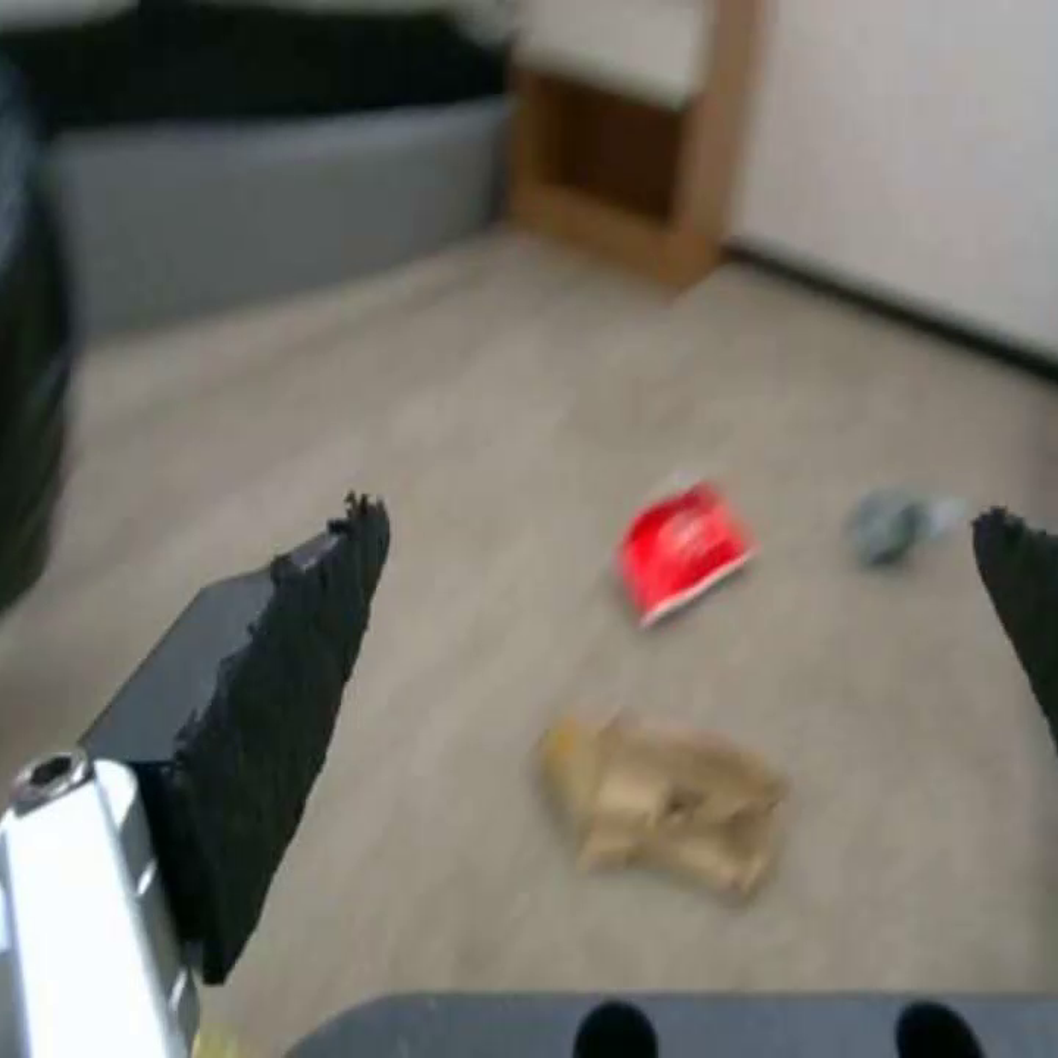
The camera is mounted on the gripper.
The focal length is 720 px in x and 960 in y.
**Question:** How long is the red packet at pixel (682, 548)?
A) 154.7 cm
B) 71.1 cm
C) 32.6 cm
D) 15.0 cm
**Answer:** D) 15.0 cm

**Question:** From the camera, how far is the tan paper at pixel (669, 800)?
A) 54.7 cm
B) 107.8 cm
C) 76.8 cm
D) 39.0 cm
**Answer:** A) 54.7 cm

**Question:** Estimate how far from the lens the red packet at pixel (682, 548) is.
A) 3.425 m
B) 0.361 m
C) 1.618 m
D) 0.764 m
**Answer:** D) 0.764 m

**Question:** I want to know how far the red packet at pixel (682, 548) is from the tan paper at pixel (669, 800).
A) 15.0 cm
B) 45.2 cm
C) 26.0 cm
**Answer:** C) 26.0 cm

